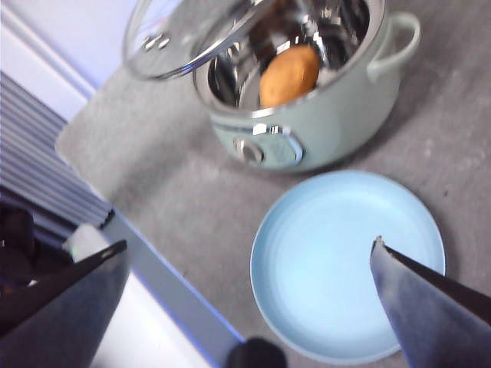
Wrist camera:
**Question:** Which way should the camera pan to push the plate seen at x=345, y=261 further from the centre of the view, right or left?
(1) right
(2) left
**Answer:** 2

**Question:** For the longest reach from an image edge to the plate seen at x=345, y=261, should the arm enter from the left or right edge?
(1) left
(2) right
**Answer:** 1

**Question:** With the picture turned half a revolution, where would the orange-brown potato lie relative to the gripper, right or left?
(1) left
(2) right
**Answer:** 1

